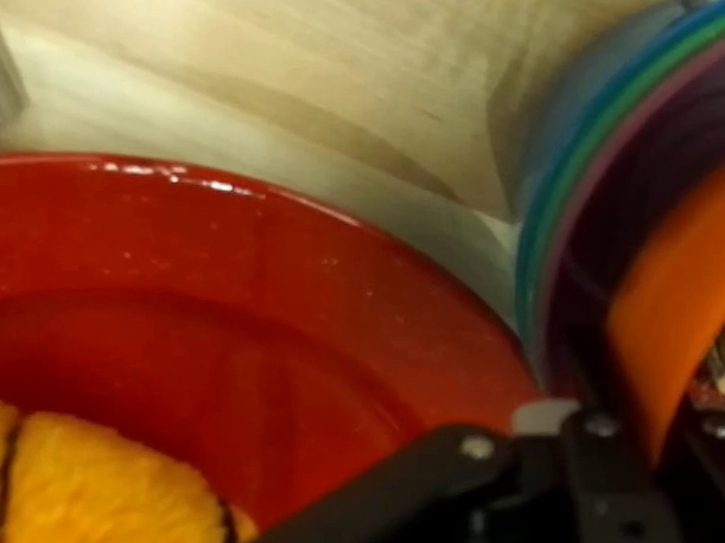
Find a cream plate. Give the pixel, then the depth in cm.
I can't see the cream plate here.
